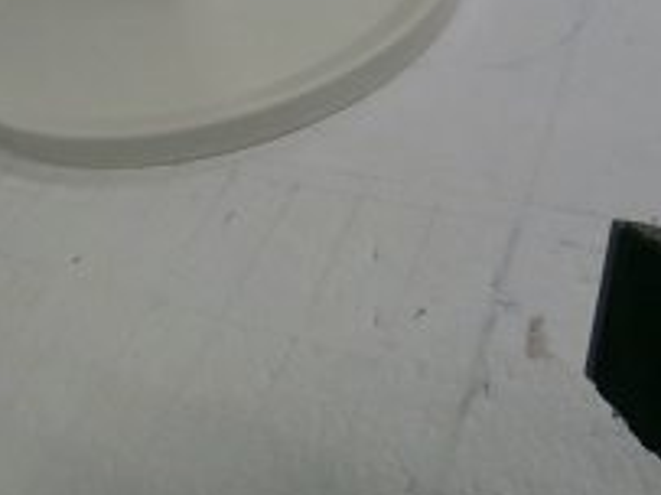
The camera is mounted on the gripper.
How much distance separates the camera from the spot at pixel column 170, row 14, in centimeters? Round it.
Approx. 25 cm
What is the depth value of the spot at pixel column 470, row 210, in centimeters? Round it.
Approx. 19 cm
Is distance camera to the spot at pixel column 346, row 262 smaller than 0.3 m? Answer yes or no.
Yes
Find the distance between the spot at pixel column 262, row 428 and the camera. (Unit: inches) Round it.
Approx. 6 in
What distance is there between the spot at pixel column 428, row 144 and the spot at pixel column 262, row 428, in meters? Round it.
Approx. 0.10 m
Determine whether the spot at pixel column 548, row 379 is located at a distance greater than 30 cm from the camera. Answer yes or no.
No
